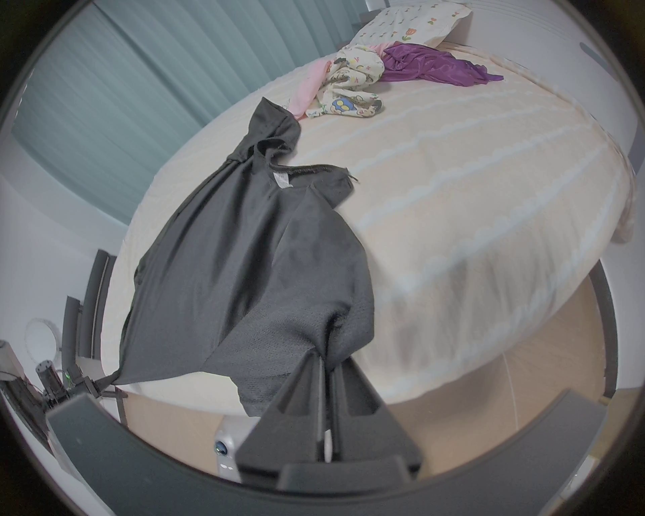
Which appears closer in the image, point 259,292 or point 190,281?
point 259,292

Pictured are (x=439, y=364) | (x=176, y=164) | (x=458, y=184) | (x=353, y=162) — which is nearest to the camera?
(x=439, y=364)

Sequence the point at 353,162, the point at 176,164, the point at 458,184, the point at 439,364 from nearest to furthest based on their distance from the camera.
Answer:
the point at 439,364 < the point at 458,184 < the point at 353,162 < the point at 176,164

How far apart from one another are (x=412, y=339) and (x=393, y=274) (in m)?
0.056

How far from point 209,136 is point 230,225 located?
745 mm

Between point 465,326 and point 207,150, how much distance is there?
2.599 ft

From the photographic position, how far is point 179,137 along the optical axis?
1063 millimetres

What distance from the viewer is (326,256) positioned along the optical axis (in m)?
0.158

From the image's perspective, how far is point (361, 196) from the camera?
185 mm

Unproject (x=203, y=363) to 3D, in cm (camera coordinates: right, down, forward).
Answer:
(-14.3, 12.7, 16.6)

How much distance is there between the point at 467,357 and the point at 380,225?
0.140 meters

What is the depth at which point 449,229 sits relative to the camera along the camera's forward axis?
13.7 cm

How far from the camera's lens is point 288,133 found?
0.940 feet

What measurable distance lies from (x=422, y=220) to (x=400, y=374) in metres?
0.137

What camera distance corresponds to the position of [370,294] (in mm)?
134

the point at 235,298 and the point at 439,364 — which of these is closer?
the point at 439,364

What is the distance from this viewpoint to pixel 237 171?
295 mm

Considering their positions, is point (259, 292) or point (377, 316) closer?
point (377, 316)

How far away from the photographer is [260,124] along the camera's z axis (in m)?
0.295

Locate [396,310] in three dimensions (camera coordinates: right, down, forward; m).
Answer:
(0.061, 0.042, 0.131)

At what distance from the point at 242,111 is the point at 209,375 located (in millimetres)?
935

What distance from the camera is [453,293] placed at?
0.119 metres

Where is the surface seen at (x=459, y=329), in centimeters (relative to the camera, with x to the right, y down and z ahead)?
(10.8, 5.5, 10.9)
